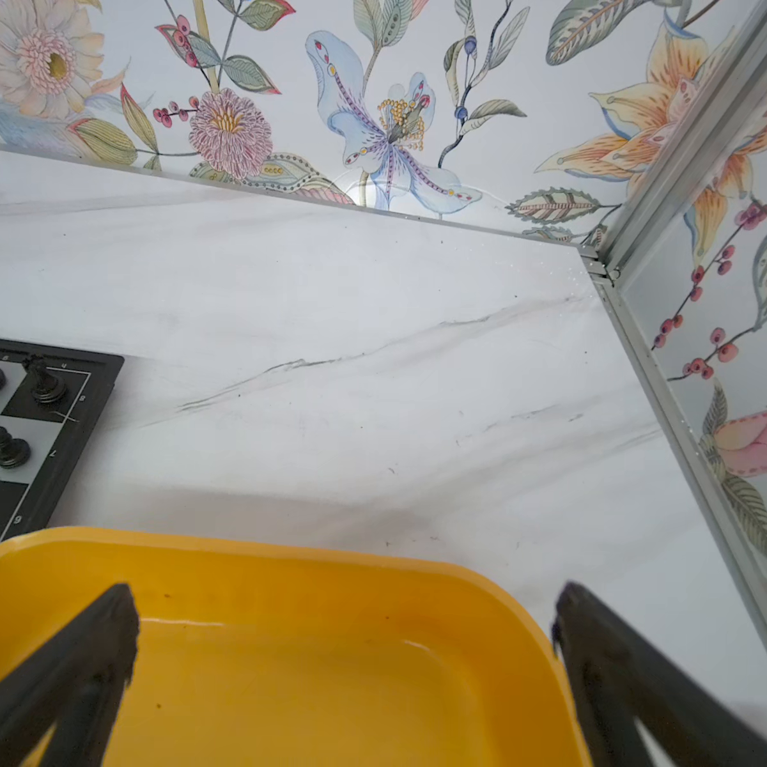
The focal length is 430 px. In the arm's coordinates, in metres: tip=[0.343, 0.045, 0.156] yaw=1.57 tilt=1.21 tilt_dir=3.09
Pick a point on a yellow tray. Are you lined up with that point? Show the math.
Yellow tray: at (309, 656)
Going straight down, the gripper lands at: (297, 699)
Gap right in the picture ≈ 0.005 m
Gap up in the picture ≈ 0.015 m
Picture right, in the arm's axes = (cos(yaw), sin(yaw)) = (cos(1.57), sin(1.57)) = (0.001, 1.000)
Picture up, in the arm's axes = (-sin(yaw), cos(yaw)) = (-1.000, 0.001)
Move = gap right × picture right + gap up × picture up = 0.005 × (0.001, 1.000) + 0.015 × (-1.000, 0.001) = (-0.015, 0.005) m
Target = tip + move = (0.343, 0.045) + (-0.015, 0.005) = (0.328, 0.050) m
Length of the move = √((-0.015)² + 0.005²) = 0.016 m
Lined up (within 0.02 m)? 0.016 < 0.02, so yes
